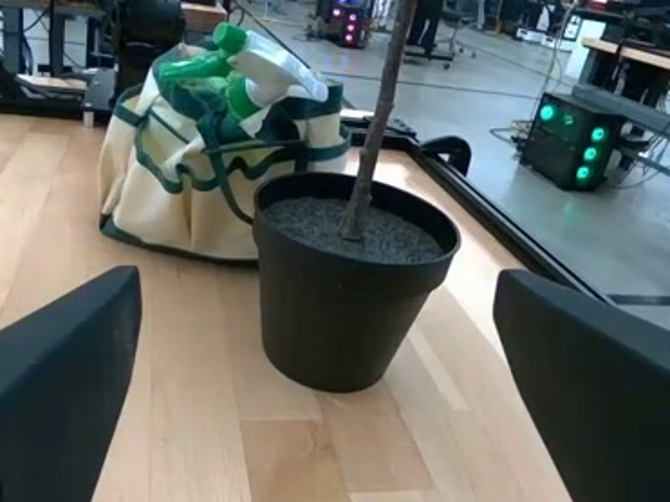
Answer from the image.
Robot, is the bag @ (186, 165) under 20 centimetres from your finger tips? Write 1 for yes and 0 for no.
=> 0
Does the TCP fall short of the black pot @ (342, 304) after 35 centimetres along its heading? Write 1 for yes and 0 for no.
=> 0
What left-right shift would put the TCP in line with the black pot @ (342, 304)?
=> Right by 2.6 centimetres
